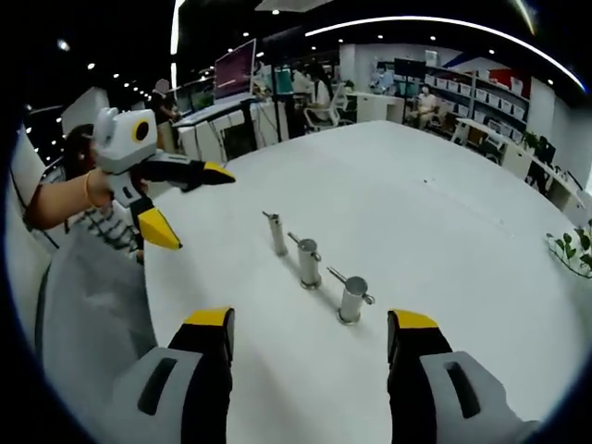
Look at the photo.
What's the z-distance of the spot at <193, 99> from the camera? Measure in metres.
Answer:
About 3.490 m from the camera.
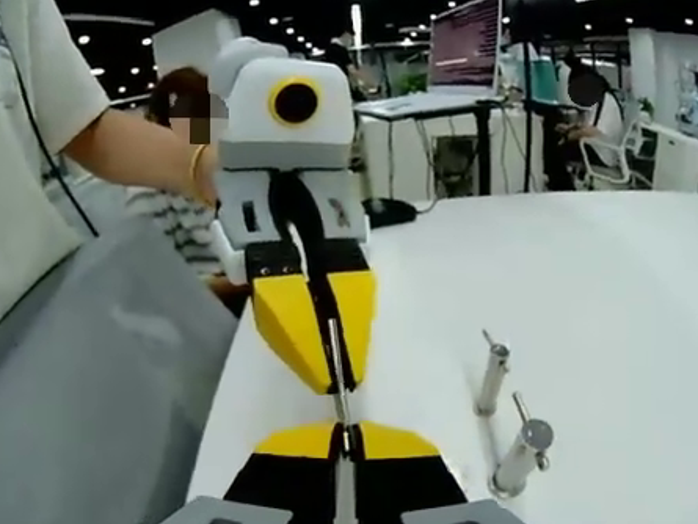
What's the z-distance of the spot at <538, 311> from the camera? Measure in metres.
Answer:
About 0.299 m from the camera.
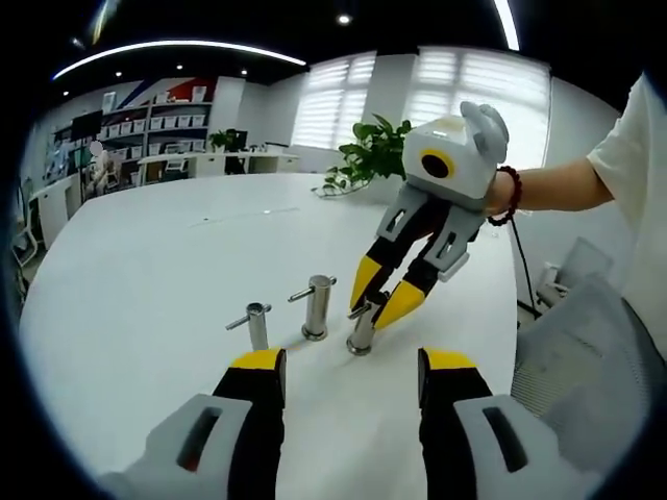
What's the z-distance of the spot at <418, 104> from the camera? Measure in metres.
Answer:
About 2.184 m from the camera.
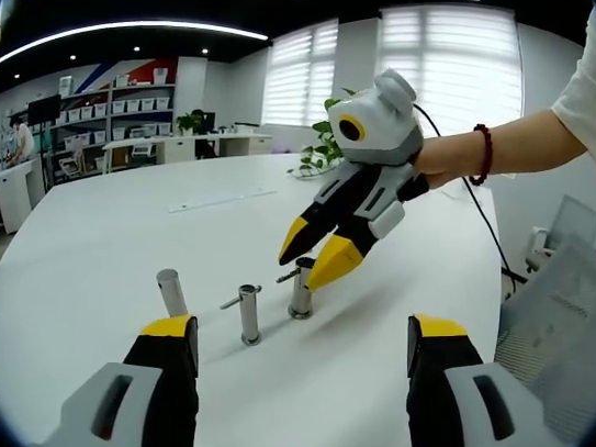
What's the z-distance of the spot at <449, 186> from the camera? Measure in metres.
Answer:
About 1.066 m from the camera.
